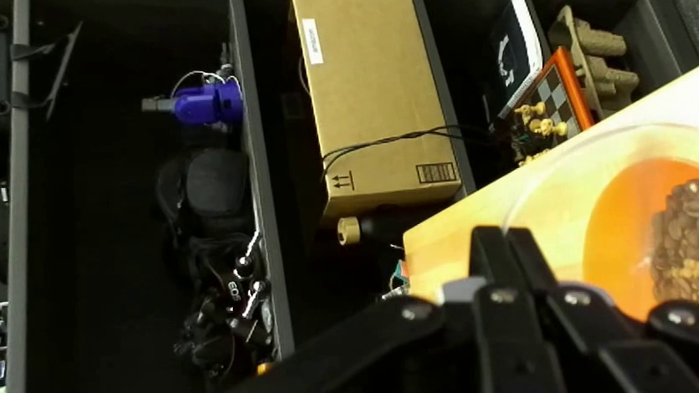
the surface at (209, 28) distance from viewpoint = 1.43 m
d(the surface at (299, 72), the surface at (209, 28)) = 0.26 m
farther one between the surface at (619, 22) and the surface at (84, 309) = the surface at (619, 22)
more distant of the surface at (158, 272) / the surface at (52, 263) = the surface at (158, 272)
